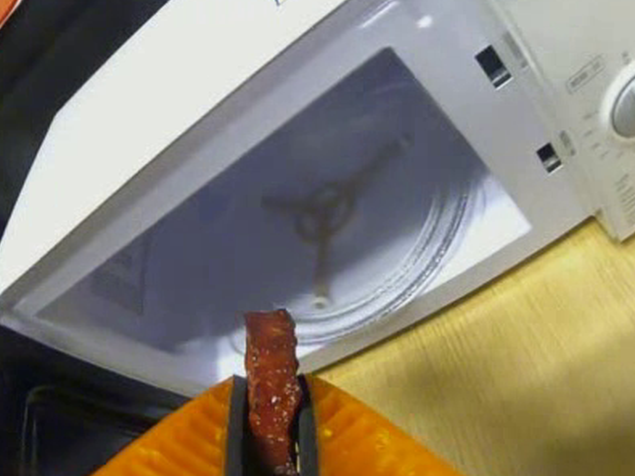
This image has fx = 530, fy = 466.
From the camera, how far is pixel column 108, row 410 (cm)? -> around 30.5 cm
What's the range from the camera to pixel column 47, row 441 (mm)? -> around 243 mm
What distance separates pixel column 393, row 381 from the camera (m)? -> around 0.363 m
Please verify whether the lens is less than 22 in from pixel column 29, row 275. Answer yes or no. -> yes
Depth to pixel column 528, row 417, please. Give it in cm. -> around 28.7 cm
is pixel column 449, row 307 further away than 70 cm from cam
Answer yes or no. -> no
